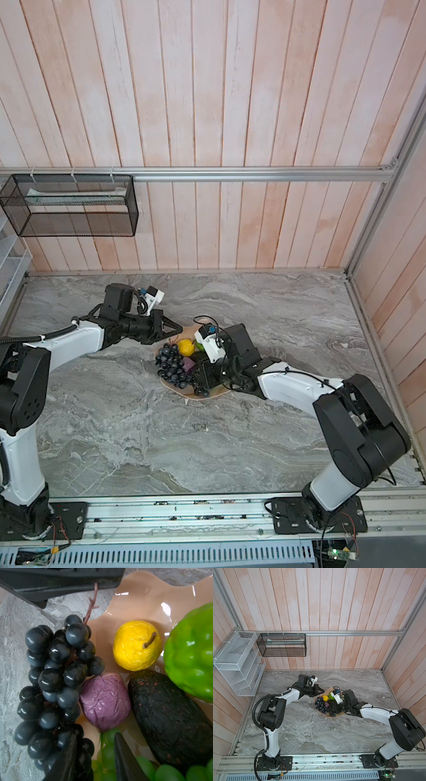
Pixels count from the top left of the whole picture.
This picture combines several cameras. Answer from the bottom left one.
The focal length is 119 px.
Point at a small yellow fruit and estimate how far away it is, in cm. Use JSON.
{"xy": [136, 645], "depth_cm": 10.8}
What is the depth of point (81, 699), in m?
0.113
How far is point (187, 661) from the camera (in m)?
0.077
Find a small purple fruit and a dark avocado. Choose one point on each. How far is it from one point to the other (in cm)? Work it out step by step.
Small purple fruit: pixel (104, 700), depth ~ 10.6 cm
Dark avocado: pixel (171, 715), depth ~ 9.2 cm
Gap in the image plane ~ 5.1 cm
Depth gap = 10.6 - 9.2 = 1.4 cm
Total distance = sqrt(gap in the image plane**2 + depth gap**2) = sqrt(5.1**2 + 1.4**2) = 5.3 cm
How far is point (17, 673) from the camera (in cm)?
28.7
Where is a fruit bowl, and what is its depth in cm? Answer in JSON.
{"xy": [140, 597], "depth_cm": 13.5}
